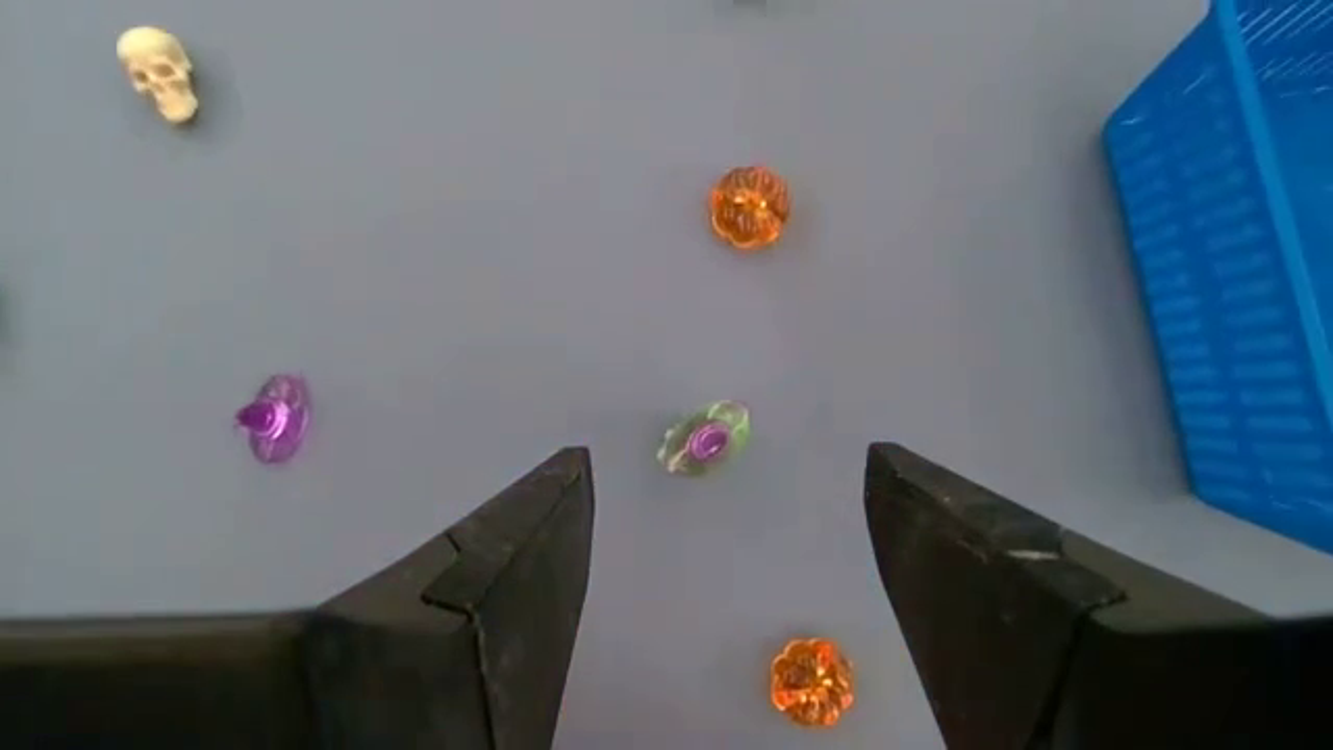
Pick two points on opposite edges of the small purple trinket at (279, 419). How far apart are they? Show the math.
True span ≈ 1.6 cm
Edge pixels: (256, 396), (300, 440)
Apparent span = sqrt((300 - 256)^2 + (440 - 396)^2) = 62 px
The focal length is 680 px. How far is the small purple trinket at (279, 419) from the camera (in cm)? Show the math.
Depth = focal length * true span / apparent span = 680 * 1.6 / 62 = 17.5 cm
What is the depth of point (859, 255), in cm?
21.2
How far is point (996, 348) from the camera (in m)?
0.214
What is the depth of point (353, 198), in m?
0.197
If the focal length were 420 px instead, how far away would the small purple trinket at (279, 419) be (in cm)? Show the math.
Depth = focal length * true span / apparent span = 420 * 1.6 / 62 = 10.8 cm
